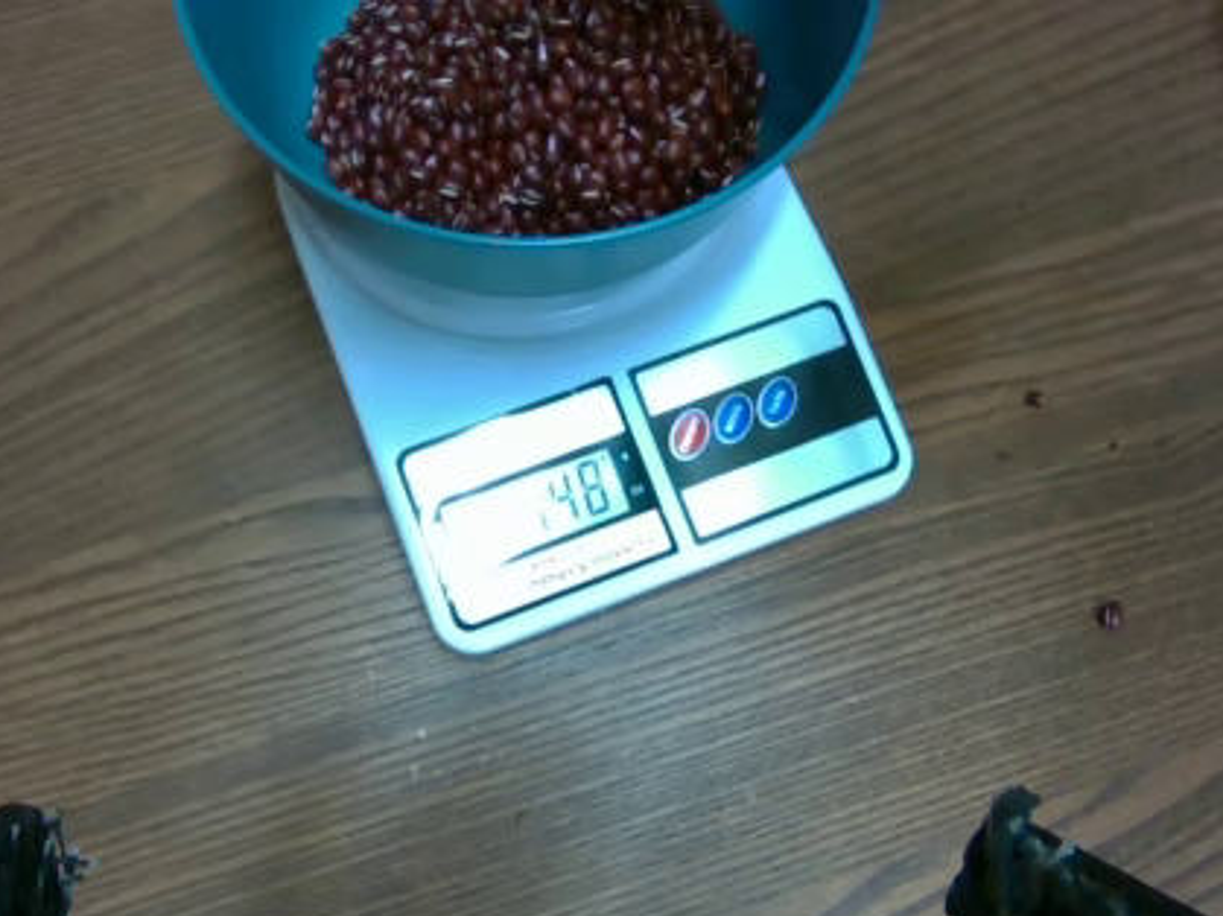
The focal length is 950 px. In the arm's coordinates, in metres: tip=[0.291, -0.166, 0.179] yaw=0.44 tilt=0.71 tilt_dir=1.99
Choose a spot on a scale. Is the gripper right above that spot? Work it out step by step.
Scale: pixel (739, 511)
Spot straight below the gripper: (507, 805)
Error right in the image: about 0.067 m
Error up in the image: about 0.084 m
Image right, in the arm's axes = (cos(yaw), sin(yaw)) = (cos(0.44), sin(0.44)) = (0.905, 0.426)
Image up, in the arm's axes = (-sin(yaw), cos(yaw)) = (-0.426, 0.905)
Move = error right * image right + error up * image up = 0.067 * (0.905, 0.426) + 0.084 * (-0.426, 0.905) = (0.025, 0.105) m
Target = tip + move = (0.291, -0.166) + (0.025, 0.105) = (0.316, -0.061) m
Length of the move = sqrt(0.025^2 + 0.105^2) = 0.108 m
Lined up (within 0.02 m)? 0.108 >= 0.02, so no
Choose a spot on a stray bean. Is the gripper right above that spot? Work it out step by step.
Stray bean: pixel (1107, 611)
Spot straight below the gripper: (507, 805)
Error right in the image: about 0.184 m
Error up in the image: about 0.058 m
Image right, in the arm's axes = (cos(yaw), sin(yaw)) = (cos(0.44), sin(0.44)) = (0.905, 0.426)
Image up, in the arm's axes = (-sin(yaw), cos(yaw)) = (-0.426, 0.905)
Move = error right * image right + error up * image up = 0.184 * (0.905, 0.426) + 0.058 * (-0.426, 0.905) = (0.142, 0.131) m
Target = tip + move = (0.291, -0.166) + (0.142, 0.131) = (0.433, -0.035) m
Length of the move = sqrt(0.142^2 + 0.131^2) = 0.193 m
Lined up (within 0.02 m)? 0.193 >= 0.02, so no
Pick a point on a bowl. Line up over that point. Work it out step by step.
Bowl: pixel (523, 261)
Spot straight below the gripper: (507, 805)
Error right in the image: about 0.002 m
Error up in the image: about 0.121 m
Image right, in the arm's axes = (cos(yaw), sin(yaw)) = (cos(0.44), sin(0.44)) = (0.905, 0.426)
Image up, in the arm's axes = (-sin(yaw), cos(yaw)) = (-0.426, 0.905)
Move = error right * image right + error up * image up = 0.002 * (0.905, 0.426) + 0.121 * (-0.426, 0.905) = (-0.050, 0.110) m
Target = tip + move = (0.291, -0.166) + (-0.050, 0.110) = (0.241, -0.056) m
Length of the move = sqrt((-0.050)^2 + 0.110^2) = 0.121 m
Lined up already (within 0.02 m)? 0.121 >= 0.02, so no
